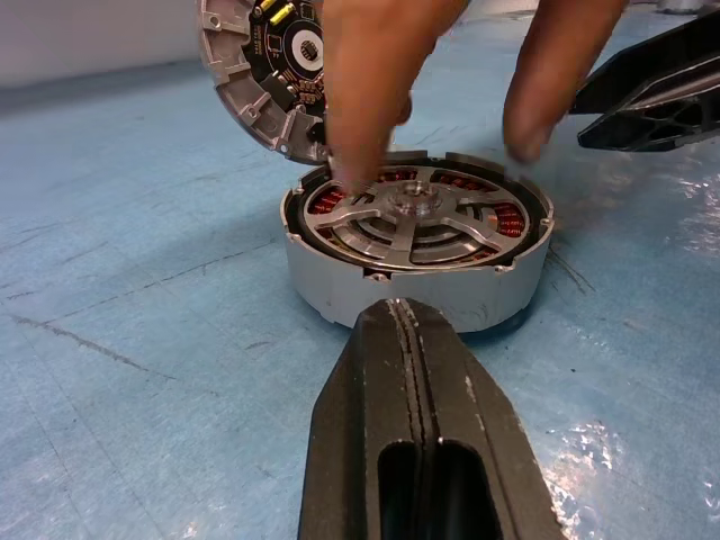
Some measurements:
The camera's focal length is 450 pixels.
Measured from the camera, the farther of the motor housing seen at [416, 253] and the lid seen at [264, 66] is the lid.
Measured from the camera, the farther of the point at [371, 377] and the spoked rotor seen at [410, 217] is the spoked rotor seen at [410, 217].
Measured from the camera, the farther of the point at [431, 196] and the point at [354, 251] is the point at [431, 196].
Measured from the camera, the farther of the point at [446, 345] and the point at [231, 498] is the point at [231, 498].
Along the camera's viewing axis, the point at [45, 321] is 0.154 metres out.
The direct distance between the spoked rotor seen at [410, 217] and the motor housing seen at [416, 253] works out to 0.019 metres.
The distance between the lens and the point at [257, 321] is 0.154 metres.
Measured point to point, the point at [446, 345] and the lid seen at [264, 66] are 0.132 metres apart.
